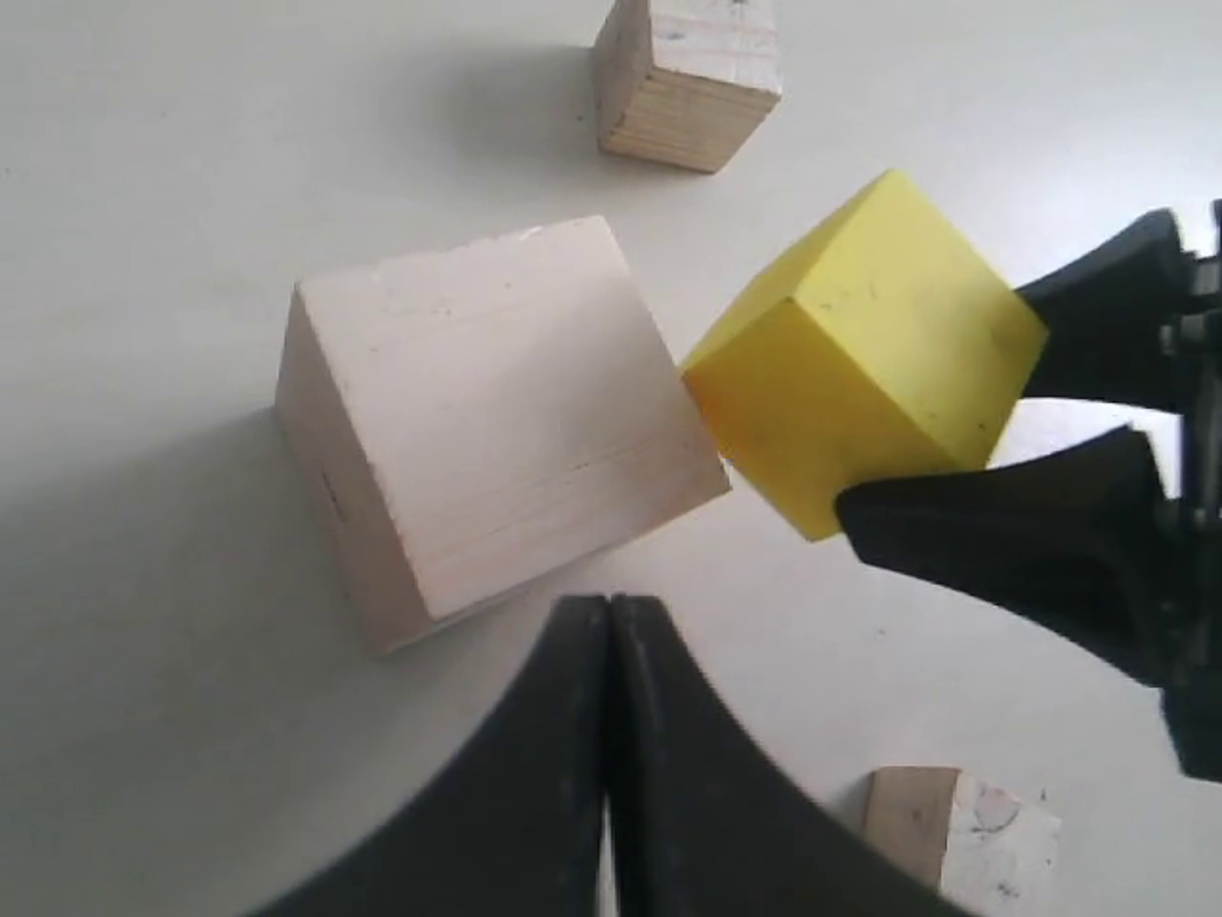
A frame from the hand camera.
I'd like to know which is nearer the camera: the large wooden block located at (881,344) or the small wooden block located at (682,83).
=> The large wooden block is closest.
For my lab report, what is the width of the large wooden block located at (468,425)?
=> Looks like 10.0 centimetres.
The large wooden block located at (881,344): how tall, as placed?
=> I'd say 12.7 centimetres.
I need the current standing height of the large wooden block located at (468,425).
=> I'd say 8.0 centimetres.
